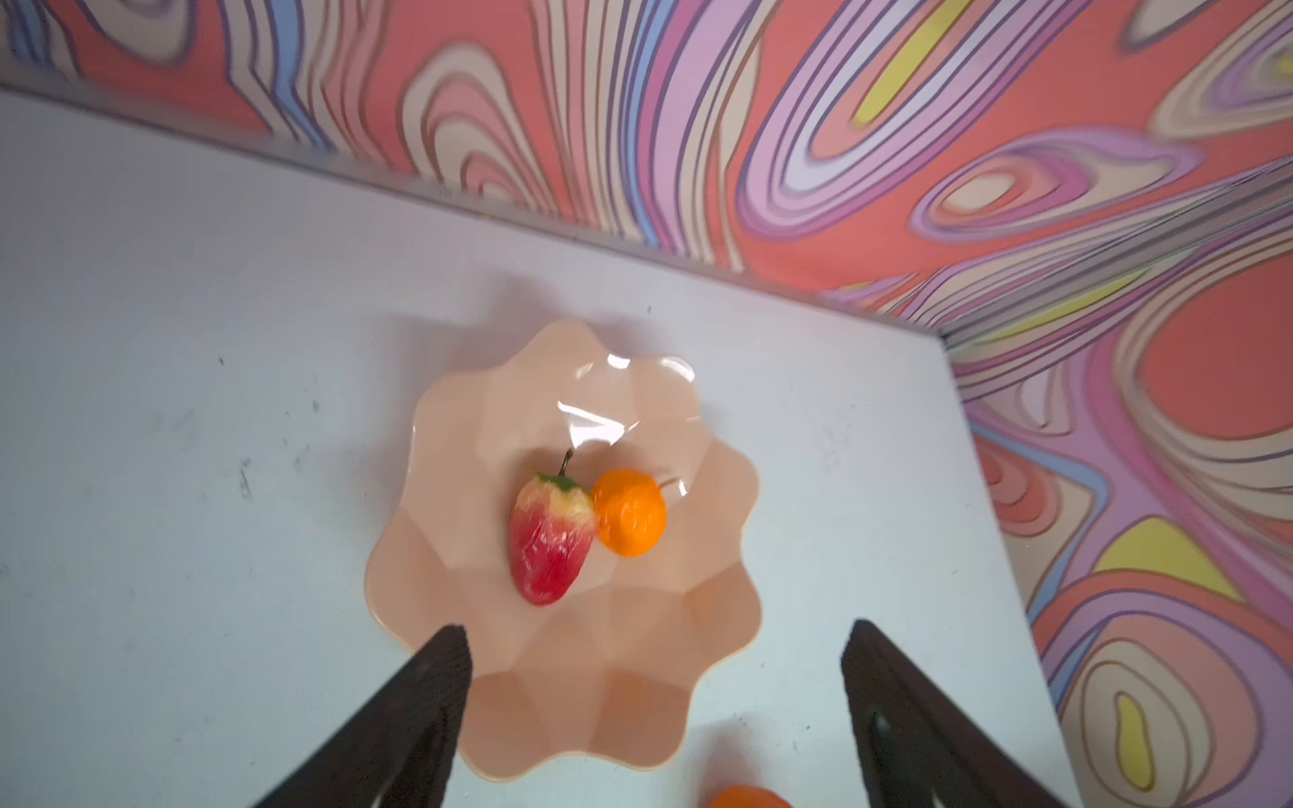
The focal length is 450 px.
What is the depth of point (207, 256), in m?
0.282
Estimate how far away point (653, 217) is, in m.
0.464
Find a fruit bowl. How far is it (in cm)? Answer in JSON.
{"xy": [590, 668], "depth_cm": 28.9}
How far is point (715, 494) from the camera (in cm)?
35.6
